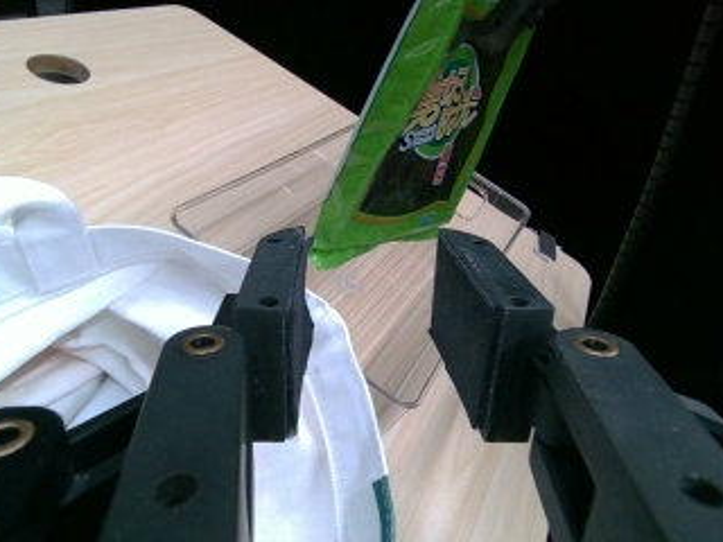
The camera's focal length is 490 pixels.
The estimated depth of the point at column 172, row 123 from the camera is 43.0 centimetres.
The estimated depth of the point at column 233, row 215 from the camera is 38.0 centimetres.
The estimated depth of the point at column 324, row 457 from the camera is 20.3 centimetres.
